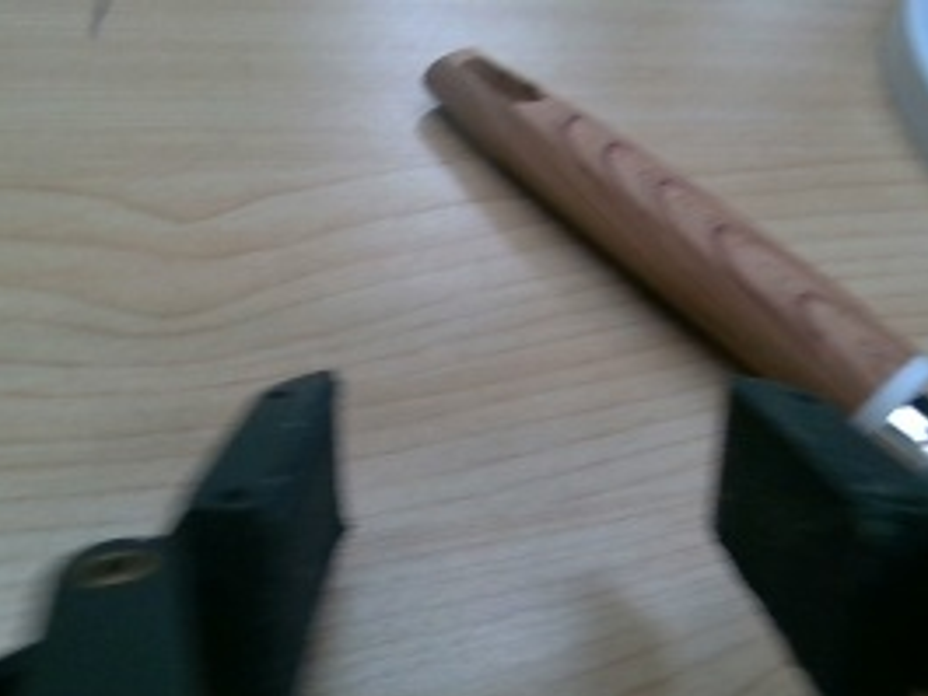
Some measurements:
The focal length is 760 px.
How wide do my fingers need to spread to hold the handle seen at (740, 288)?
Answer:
Approximately 20 mm
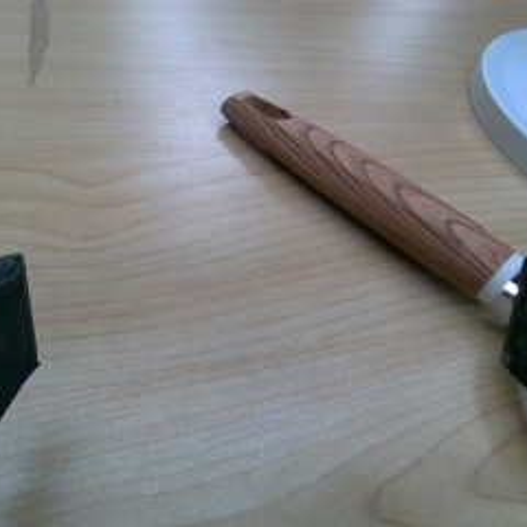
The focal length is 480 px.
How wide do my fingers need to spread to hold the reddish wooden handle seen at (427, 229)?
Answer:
Approximately 20 mm
